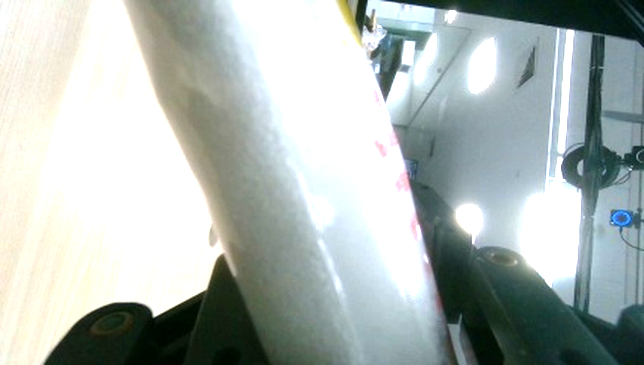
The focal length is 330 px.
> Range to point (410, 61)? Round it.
Looks like 3.5m.
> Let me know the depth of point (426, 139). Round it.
The camera is 3.7m from point (426, 139).
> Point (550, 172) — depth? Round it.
Roughly 2.4m from the viewpoint.
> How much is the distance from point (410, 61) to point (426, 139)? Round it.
Best guess: 0.9m.
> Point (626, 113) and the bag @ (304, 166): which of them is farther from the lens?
Point (626, 113).
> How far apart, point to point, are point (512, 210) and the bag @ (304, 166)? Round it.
Estimated: 3.0m.
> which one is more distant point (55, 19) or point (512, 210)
Point (512, 210) lies farther out.
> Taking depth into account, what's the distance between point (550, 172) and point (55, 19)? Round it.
Approximately 2.9m.
